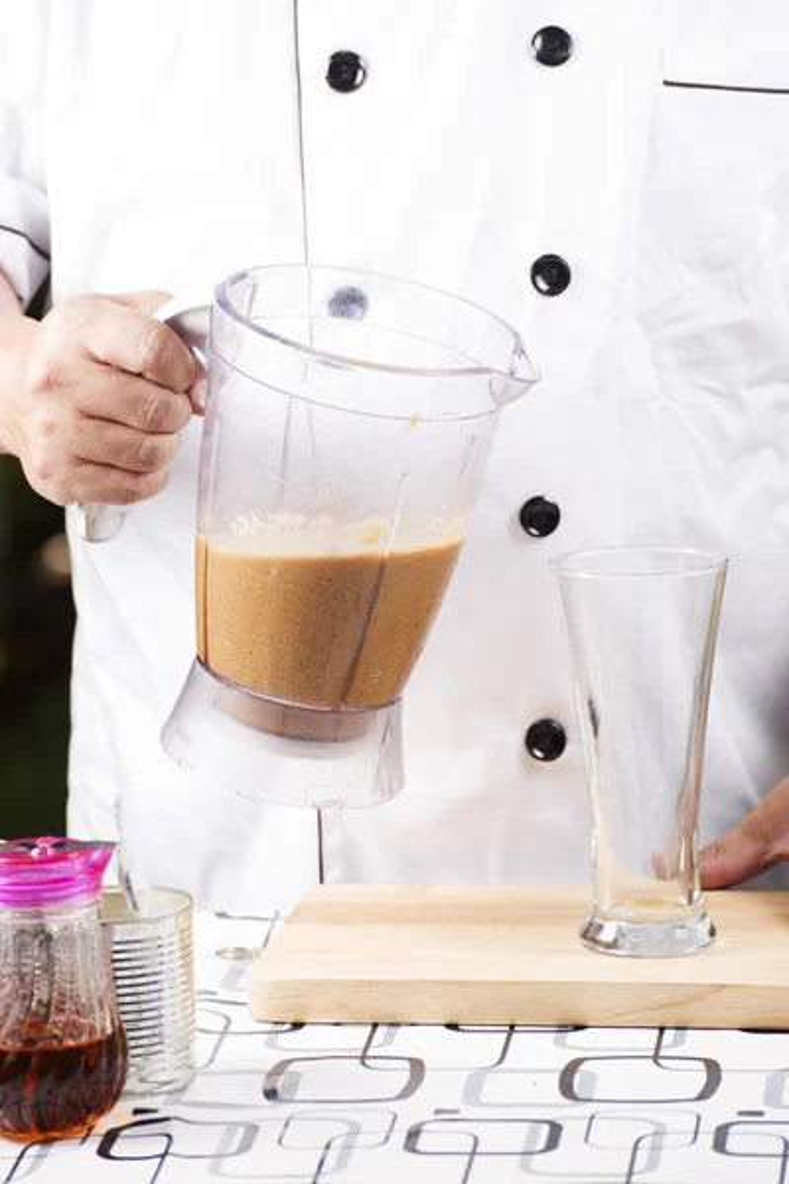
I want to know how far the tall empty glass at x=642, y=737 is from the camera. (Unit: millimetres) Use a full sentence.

The z-distance from the camera to the tall empty glass at x=642, y=737 is 1094 mm.

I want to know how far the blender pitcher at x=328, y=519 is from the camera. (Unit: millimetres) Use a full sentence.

The z-distance from the camera to the blender pitcher at x=328, y=519 is 1050 mm.

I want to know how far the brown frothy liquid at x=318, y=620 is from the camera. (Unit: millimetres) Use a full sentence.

The z-distance from the camera to the brown frothy liquid at x=318, y=620 is 1067 mm.

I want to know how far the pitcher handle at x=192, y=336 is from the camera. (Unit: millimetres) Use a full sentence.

The z-distance from the camera to the pitcher handle at x=192, y=336 is 1091 mm.

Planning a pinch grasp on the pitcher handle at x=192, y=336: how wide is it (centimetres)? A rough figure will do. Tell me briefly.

For the pitcher handle at x=192, y=336, the width is 3 cm.

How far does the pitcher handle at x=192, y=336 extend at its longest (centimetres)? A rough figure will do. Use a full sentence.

Based on the photo, the length of the pitcher handle at x=192, y=336 is estimated at 11 cm.

